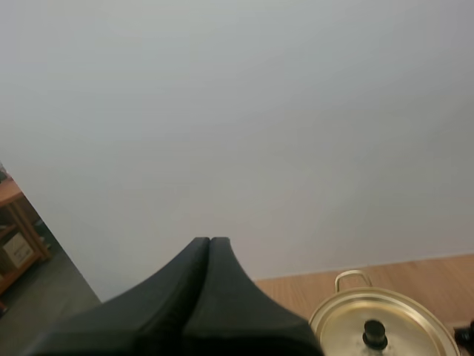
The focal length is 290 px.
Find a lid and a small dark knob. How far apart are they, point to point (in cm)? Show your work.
Lid: pixel (369, 320), depth ≈ 34.9 cm
Small dark knob: pixel (374, 337), depth ≈ 33.5 cm
Offset across the image ≈ 1.3 cm
Depth offset = 34.9 − 33.5 = 1.4 cm
Straight-line distance = √(offset across the image² + depth offset²) = √(1.3² + 1.4²) = 1.9 cm
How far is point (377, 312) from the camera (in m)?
0.390
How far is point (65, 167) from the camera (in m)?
0.503
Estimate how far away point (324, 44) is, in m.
0.388
